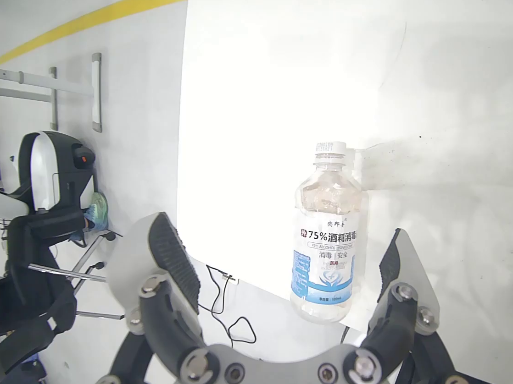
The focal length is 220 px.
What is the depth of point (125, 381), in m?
0.06
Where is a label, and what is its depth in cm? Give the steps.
Pixel: (326, 238)
Edges: (293, 255), (354, 259)
Apparent span = sqrt((354 - 293)**2 + (259 - 255)**2) = 61 px
True span ~ 5.9 cm
Depth = focal length * true span / apparent span = 220 * 5.9 / 61 = 21.3 cm
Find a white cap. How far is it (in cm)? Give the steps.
Pixel: (323, 147)
Edges: (316, 147), (345, 148)
Apparent span = sqrt((345 - 316)**2 + (148 - 147)**2) = 29 px
True span ~ 2.6 cm
Depth = focal length * true span / apparent span = 220 * 2.6 / 29 = 19.7 cm
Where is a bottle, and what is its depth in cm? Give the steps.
Pixel: (327, 200)
Edges: (321, 323), (330, 142)
Apparent span = sqrt((330 - 321)**2 + (323 - 142)**2) = 181 px
True span ~ 17.4 cm
Depth = focal length * true span / apparent span = 220 * 17.4 / 181 = 21.1 cm
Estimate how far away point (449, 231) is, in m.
0.21
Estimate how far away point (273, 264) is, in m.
0.30
